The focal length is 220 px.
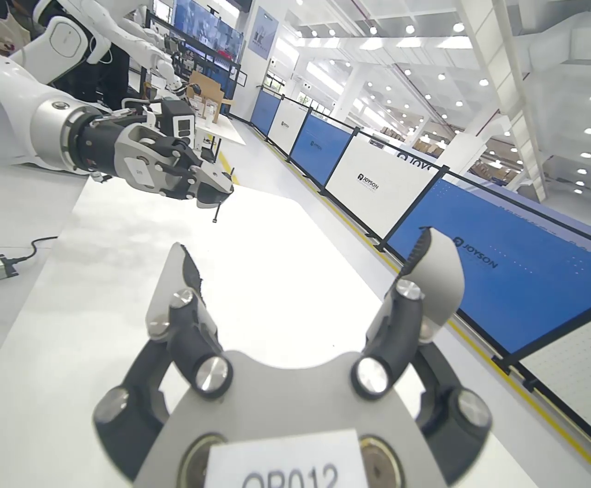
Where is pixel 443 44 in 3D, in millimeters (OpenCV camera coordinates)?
(2599, -3429, 3720)

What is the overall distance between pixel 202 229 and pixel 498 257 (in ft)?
7.67

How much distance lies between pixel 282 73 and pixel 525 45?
183.31 inches

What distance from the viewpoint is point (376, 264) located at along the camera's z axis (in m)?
2.20

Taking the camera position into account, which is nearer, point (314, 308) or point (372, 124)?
point (314, 308)

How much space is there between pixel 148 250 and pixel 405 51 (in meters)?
6.06

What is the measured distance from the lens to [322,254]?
22.74 inches

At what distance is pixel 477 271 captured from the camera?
1876 millimetres

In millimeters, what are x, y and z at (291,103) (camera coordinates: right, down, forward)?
(-147, -2943, 4637)

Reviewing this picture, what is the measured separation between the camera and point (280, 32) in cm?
495.0

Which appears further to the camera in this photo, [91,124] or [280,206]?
[280,206]

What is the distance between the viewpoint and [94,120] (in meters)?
0.21

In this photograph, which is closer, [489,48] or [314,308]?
[314,308]

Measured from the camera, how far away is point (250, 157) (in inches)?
129.29

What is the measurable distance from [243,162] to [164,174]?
292.3 centimetres

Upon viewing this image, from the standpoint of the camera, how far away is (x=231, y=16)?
14.628 feet

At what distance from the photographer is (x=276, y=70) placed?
530.1cm

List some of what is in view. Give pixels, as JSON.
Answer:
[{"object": "thin black zip tie", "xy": [215, 217]}]
